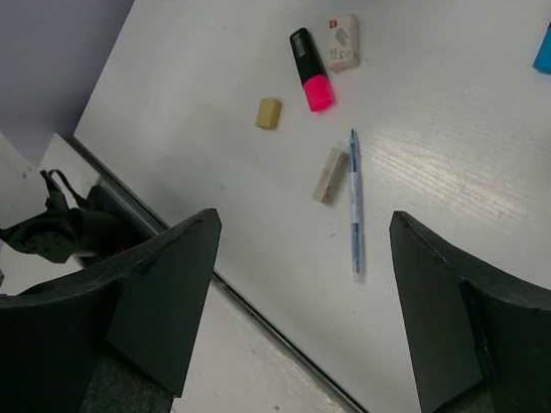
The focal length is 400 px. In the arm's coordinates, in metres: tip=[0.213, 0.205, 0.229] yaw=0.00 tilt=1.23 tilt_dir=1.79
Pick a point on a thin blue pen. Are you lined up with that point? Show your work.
Thin blue pen: at (357, 229)
Where the gripper would land, going straight down: (452, 255)
Gap right in the image ≈ -0.083 m
Gap up in the image ≈ 0.027 m
Image right, in the arm's axes = (cos(yaw), sin(yaw)) = (cos(0.00), sin(0.00)) = (1.000, 0.000)
Image up, in the arm's axes = (-sin(yaw), cos(yaw)) = (0.000, 1.000)
Move = gap right × image right + gap up × image up = -0.083 × (1.000, 0.000) + 0.027 × (0.000, 1.000) = (-0.083, 0.027) m
Target = tip + move = (0.213, 0.205) + (-0.083, 0.027) = (0.130, 0.232) m
Length of the move = √((-0.083)² + 0.027²) = 0.087 m
Lined up (within 0.02 m)? 0.087 ≥ 0.02, so no
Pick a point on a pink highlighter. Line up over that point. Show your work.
Pink highlighter: at (314, 81)
Where the gripper would land, going straight down: (452, 255)
Gap right in the image ≈ -0.118 m
Gap up in the image ≈ 0.181 m
Image right, in the arm's axes = (cos(yaw), sin(yaw)) = (cos(0.00), sin(0.00)) = (1.000, 0.000)
Image up, in the arm's axes = (-sin(yaw), cos(yaw)) = (0.000, 1.000)
Move = gap right × image right + gap up × image up = -0.118 × (1.000, 0.000) + 0.181 × (0.000, 1.000) = (-0.118, 0.181) m
Target = tip + move = (0.213, 0.205) + (-0.118, 0.181) = (0.095, 0.386) m
Length of the move = √((-0.118)² + 0.181²) = 0.216 m
Already lined up (within 0.02 m)? 0.216 ≥ 0.02, so no
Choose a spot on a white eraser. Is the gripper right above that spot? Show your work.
White eraser: at (343, 29)
Where the gripper would land, going straight down: (452, 255)
Gap right in the image ≈ -0.081 m
Gap up in the image ≈ 0.229 m
Image right, in the arm's axes = (cos(yaw), sin(yaw)) = (cos(0.00), sin(0.00)) = (1.000, 0.000)
Image up, in the arm's axes = (-sin(yaw), cos(yaw)) = (0.000, 1.000)
Move = gap right × image right + gap up × image up = -0.081 × (1.000, 0.000) + 0.229 × (0.000, 1.000) = (-0.081, 0.229) m
Target = tip + move = (0.213, 0.205) + (-0.081, 0.229) = (0.132, 0.434) m
Length of the move = √((-0.081)² + 0.229²) = 0.243 m
Lined up (within 0.02 m)? 0.243 ≥ 0.02, so no
